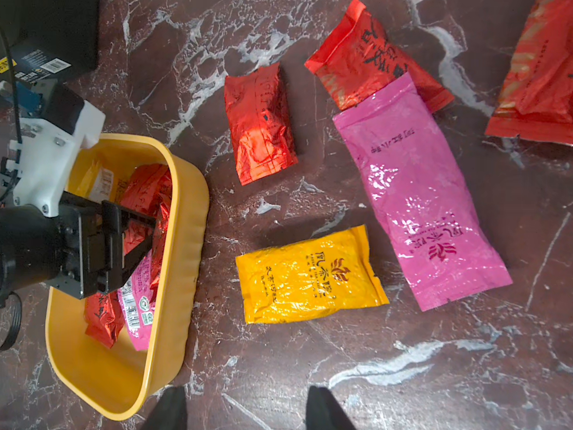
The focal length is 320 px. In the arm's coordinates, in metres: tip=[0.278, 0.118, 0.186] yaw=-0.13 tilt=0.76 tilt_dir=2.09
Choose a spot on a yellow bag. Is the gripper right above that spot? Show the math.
Yellow bag: at (303, 280)
Spot straight below the gripper: (357, 316)
Error right in the picture ≈ -0.032 m
Error up in the picture ≈ 0.027 m
Picture right, in the arm's axes = (cos(yaw), sin(yaw)) = (cos(-0.13), sin(-0.13)) = (0.992, -0.130)
Picture up, in the arm's axes = (-sin(yaw), cos(yaw)) = (0.130, 0.992)
Move = error right × picture right + error up × picture up = -0.032 × (0.992, -0.130) + 0.027 × (0.130, 0.992) = (-0.028, 0.031) m
Target = tip + move = (0.278, 0.118) + (-0.028, 0.031) = (0.250, 0.149) m
Distance to move = √((-0.028)² + 0.031²) = 0.042 m
Lined up (within 0.02 m)? 0.042 ≥ 0.02, so no
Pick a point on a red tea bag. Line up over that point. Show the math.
Red tea bag: at (253, 94)
Spot straight below the gripper: (357, 316)
Error right in the picture ≈ -0.074 m
Error up in the picture ≈ 0.175 m
Picture right, in the arm's axes = (cos(yaw), sin(yaw)) = (cos(-0.13), sin(-0.13)) = (0.992, -0.130)
Picture up, in the arm's axes = (-sin(yaw), cos(yaw)) = (0.130, 0.992)
Move = error right × picture right + error up × picture up = -0.074 × (0.992, -0.130) + 0.175 × (0.130, 0.992) = (-0.051, 0.183) m
Target = tip + move = (0.278, 0.118) + (-0.051, 0.183) = (0.227, 0.301) m
Distance to move = √((-0.051)² + 0.183²) = 0.190 m
Lined up before moving (within 0.02 m)? 0.190 ≥ 0.02, so no
